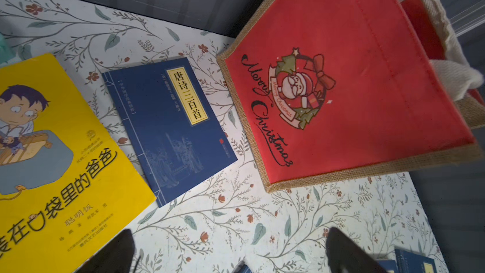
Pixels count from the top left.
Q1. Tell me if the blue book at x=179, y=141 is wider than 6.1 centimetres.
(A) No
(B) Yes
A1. (B)

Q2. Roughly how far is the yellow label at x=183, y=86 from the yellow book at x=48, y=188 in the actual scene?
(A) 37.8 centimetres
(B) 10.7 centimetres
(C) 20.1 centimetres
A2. (C)

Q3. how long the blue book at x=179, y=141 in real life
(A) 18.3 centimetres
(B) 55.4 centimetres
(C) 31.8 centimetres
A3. (A)

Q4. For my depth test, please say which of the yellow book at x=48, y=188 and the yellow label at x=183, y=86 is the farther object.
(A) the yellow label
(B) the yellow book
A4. (A)

